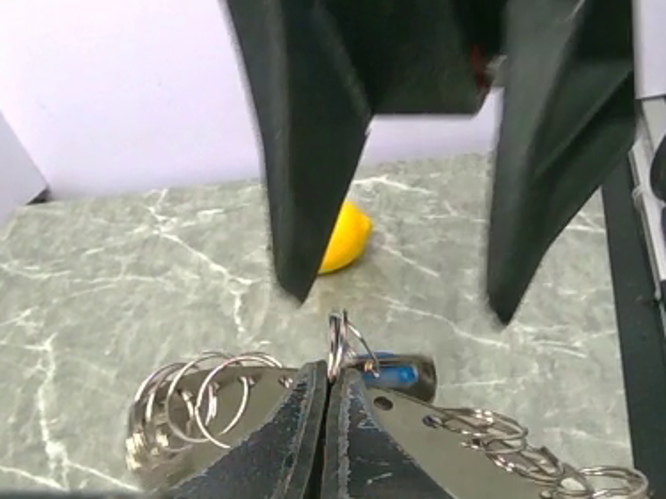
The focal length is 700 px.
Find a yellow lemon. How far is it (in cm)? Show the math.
Location: (355, 227)
Edges: (338, 270), (358, 212)
Apparent size = √((358 - 338)² + (270 - 212)²) = 61 px
Physical size ≈ 5.4 cm
Distance = focal length · physical size / apparent size = 700 · 5.4 / 61 = 62.0 cm
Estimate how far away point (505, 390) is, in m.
0.48
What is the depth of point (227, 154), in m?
0.83
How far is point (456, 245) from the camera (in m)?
0.61
